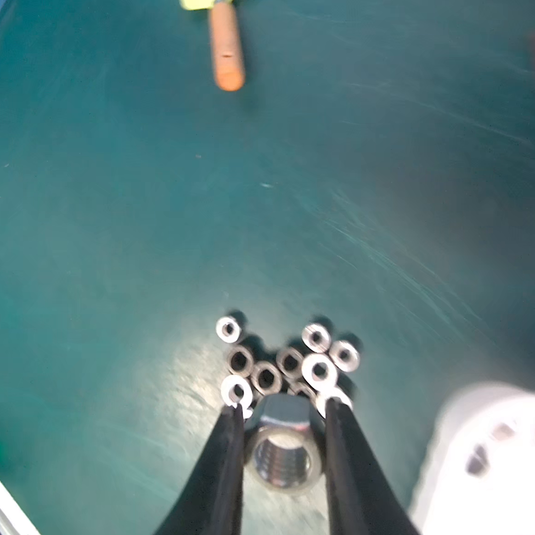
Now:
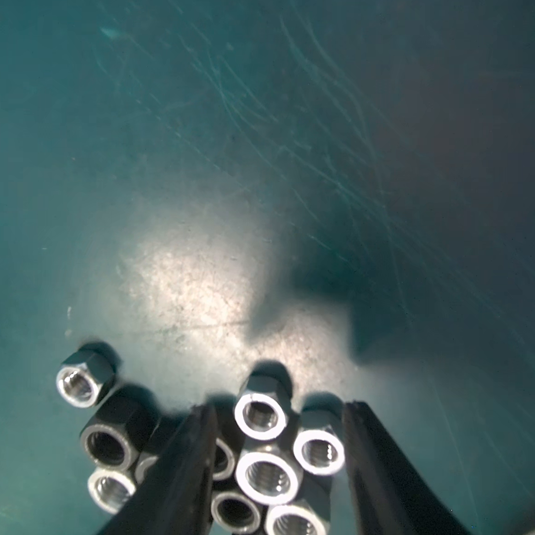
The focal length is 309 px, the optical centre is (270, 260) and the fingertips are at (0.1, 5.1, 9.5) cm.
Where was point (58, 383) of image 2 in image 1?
[217, 326]
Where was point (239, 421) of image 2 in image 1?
[307, 342]
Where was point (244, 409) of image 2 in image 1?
[311, 334]
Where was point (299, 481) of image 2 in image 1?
[337, 374]
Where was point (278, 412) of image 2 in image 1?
[326, 338]
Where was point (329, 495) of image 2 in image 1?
[351, 381]
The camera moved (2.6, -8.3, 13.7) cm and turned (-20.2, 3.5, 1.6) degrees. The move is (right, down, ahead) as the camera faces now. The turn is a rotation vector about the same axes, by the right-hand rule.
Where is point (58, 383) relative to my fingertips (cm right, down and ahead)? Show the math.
Match in image 1: (217, 326)
Lens distortion: small
Corrected for the turn = (217, 326) rotated by (20.2, -3.5, -1.6) degrees = (198, 218)
Parallax in y = 218 - 383 = -165 px
Pixels from centre = 218 - 260 = -42 px
Depth = (focal length * move down - pixels from centre * move ahead) / parallax = (309 * (-8.3) - (-42) * 13.7) / (-165) = (-2564.7 - (-575.4)) / (-165) = -1989.3 / (-165) = 12.1 cm
Right of the camera ≈ -8.4 cm
Down from the camera ≈ 4.5 cm
From the fingertips = (right, down, depth) - fingertips = (-8.4, 4.5, 12.1) - (0.1, 5.1, 9.5) = (-8.5, -0.6, 2.6) cm
Between the fingers? no
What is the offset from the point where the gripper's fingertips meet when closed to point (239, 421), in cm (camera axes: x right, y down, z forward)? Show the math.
Match in image 1: (307, 342)
Lens distortion: small
Corrected for the turn = (307, 342) rotated by (20.2, -3.5, -1.6) degrees = (288, 230)
Parallax in y = 230 - 421 = -191 px
Pixels from centre = 230 - 260 = -30 px
Depth = (focal length * move down - pixels from centre * move ahead) / parallax = (309 * (-8.3) - (-30) * 13.7) / (-191) = (-2564.7 - (-411)) / (-191) = -2153.7 / (-191) = 11.3 cm
Right of the camera ≈ -1.1 cm
Down from the camera ≈ 5.5 cm
From the fingertips = (right, down, depth) - fingertips = (-1.1, 5.5, 11.3) - (0.1, 5.1, 9.5) = (-1.2, 0.4, 1.8) cm
Between the fingers? maybe
